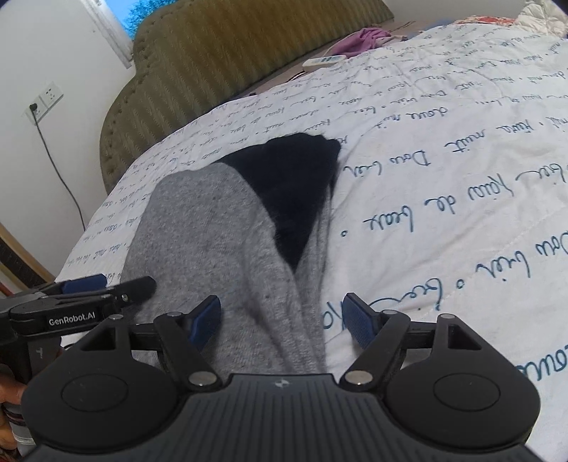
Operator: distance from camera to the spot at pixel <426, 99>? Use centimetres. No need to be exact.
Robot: Estimated at 27 centimetres.
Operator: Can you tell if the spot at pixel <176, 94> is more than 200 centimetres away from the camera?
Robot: no
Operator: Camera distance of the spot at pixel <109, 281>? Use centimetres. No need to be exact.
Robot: That's 32 centimetres.
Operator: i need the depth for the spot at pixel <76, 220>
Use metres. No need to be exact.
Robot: It's about 0.87 metres away.
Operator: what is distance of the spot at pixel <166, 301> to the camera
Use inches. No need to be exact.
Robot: The spot at pixel <166, 301> sits about 7 inches away.
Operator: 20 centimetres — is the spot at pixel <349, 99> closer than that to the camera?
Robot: no
